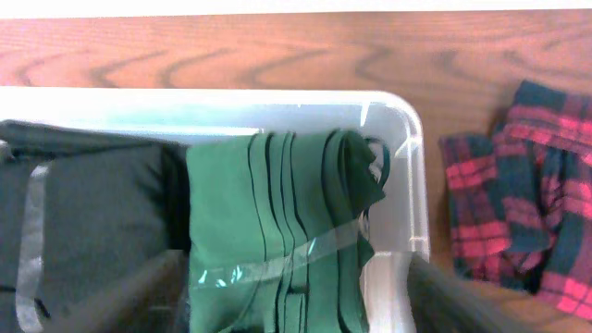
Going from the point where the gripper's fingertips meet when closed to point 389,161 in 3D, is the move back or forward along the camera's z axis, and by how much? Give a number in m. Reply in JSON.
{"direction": "forward", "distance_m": 0.094}

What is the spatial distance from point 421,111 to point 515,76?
113 mm

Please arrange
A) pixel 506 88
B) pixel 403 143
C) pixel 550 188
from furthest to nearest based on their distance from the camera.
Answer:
pixel 506 88, pixel 550 188, pixel 403 143

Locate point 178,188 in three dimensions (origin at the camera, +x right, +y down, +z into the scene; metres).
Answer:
(-0.089, 0.018, 0.232)

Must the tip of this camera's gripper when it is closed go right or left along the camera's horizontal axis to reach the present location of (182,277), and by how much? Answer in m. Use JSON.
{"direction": "left", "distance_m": 0.033}

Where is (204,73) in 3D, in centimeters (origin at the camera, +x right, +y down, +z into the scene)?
(-10.8, -11.2, 36.6)

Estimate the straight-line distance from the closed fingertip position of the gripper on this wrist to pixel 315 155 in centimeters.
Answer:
10.3

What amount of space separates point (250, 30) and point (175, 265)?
0.36m

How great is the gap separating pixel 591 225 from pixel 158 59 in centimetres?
46.6

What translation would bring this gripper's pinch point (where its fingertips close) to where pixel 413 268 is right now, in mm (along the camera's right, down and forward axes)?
(34, -5, -10)

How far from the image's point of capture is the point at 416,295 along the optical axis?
82 millimetres

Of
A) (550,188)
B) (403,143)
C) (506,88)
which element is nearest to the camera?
(403,143)

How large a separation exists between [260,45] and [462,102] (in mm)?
243

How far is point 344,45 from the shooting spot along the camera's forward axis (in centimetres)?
36.1

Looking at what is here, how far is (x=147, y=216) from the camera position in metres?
0.21

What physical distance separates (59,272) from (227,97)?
0.532 ft

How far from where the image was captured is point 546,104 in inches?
11.22

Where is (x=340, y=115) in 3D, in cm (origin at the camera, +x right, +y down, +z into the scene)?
(3.1, -3.3, 19.6)

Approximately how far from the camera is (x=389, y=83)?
33.9 cm

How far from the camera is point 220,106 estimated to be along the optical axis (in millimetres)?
201

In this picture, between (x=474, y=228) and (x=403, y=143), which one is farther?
(x=474, y=228)

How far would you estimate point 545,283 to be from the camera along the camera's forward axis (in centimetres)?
23.3

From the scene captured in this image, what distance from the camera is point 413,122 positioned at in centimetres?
17.6

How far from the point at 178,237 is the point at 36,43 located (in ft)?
1.30

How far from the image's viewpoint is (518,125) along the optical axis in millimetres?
284

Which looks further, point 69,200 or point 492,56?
point 492,56
